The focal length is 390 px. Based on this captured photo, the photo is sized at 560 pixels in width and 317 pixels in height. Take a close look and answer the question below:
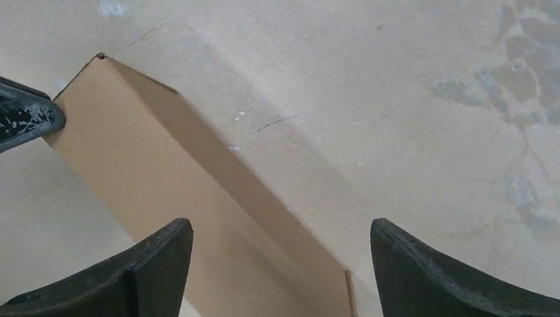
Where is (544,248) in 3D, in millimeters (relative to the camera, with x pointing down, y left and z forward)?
(58, -172, 245)

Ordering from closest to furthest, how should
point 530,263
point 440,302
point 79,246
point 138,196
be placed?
point 440,302 → point 138,196 → point 530,263 → point 79,246

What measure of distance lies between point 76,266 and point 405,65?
27.9cm

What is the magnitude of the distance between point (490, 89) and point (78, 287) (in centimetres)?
25.8

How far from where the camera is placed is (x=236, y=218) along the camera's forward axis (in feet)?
0.586

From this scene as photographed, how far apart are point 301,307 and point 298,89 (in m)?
0.150

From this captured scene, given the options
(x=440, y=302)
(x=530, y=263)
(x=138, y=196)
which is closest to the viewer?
(x=440, y=302)

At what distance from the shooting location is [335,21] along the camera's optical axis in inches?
10.51

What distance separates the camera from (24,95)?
17.7 centimetres

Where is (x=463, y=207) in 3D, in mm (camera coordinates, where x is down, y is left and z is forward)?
(32, -121, 253)

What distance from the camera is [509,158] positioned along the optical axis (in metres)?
0.250

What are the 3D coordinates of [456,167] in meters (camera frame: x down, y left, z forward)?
(0.006, -0.116, 0.254)

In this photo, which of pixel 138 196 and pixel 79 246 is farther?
pixel 79 246

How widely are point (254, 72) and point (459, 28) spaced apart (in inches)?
5.42

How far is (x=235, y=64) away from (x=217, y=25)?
0.031 meters

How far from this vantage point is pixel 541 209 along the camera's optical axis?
246 millimetres

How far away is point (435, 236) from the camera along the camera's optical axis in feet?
0.837

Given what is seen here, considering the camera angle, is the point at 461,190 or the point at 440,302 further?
the point at 461,190

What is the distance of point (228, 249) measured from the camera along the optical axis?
0.584 ft

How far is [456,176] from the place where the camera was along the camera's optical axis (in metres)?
0.254

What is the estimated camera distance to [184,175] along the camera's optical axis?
183 millimetres

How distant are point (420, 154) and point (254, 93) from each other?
120 mm

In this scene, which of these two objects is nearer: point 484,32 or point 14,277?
point 484,32
